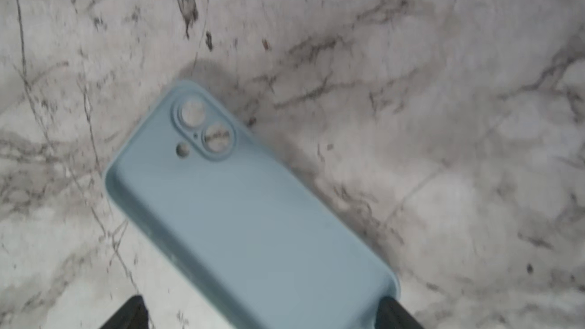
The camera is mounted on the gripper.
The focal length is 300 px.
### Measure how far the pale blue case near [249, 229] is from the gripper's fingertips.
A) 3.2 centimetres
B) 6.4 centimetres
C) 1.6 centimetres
B)

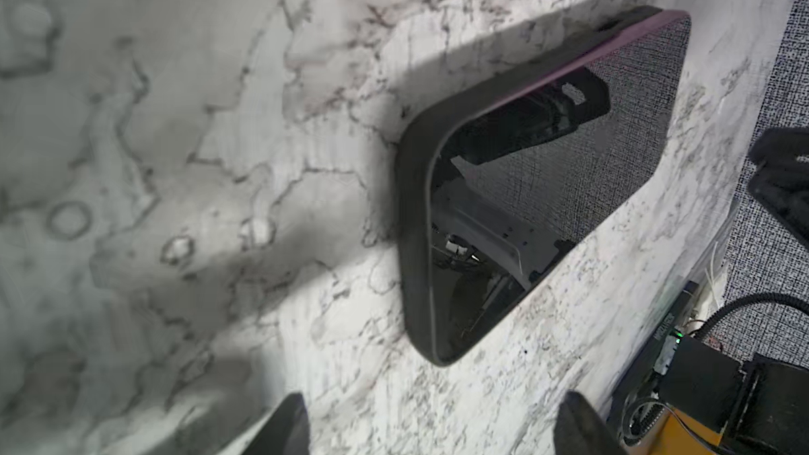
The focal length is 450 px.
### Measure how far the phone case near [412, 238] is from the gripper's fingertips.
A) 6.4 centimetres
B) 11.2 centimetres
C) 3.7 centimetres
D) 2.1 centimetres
C)

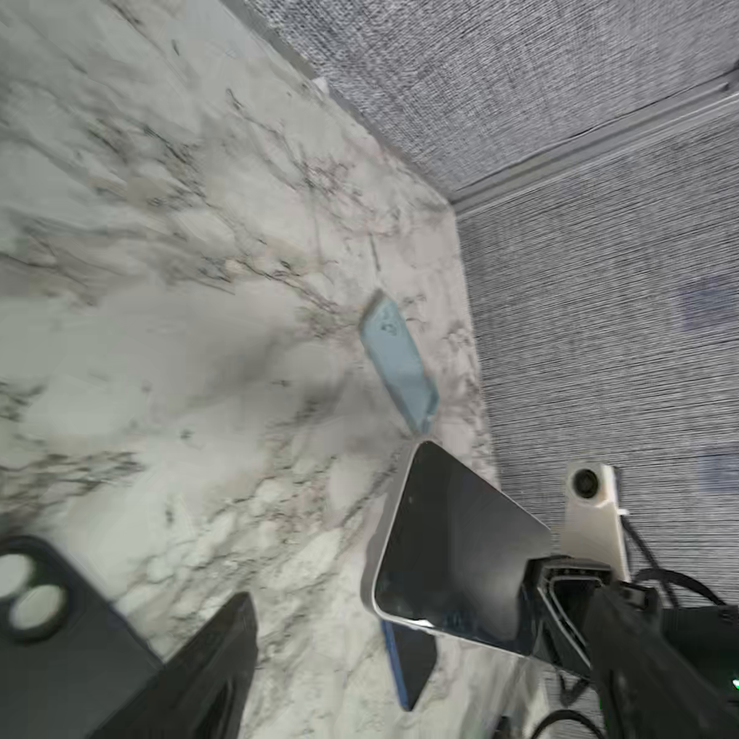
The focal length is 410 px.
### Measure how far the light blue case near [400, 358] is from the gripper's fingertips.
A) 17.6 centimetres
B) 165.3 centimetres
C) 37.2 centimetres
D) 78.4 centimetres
C)

